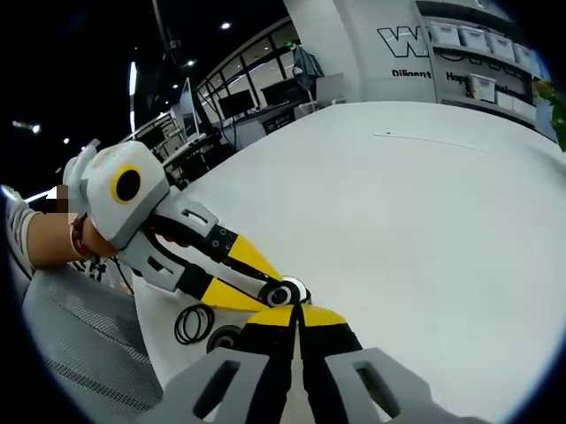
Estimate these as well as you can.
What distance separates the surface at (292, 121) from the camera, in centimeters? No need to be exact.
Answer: ~216 cm
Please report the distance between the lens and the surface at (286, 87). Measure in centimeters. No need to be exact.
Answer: ~276 cm
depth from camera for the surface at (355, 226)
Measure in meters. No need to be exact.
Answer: ~0.19 m
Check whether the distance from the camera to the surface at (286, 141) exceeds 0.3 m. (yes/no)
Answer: Yes
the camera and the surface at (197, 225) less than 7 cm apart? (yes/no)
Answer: No
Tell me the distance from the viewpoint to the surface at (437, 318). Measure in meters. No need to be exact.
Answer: ~0.09 m
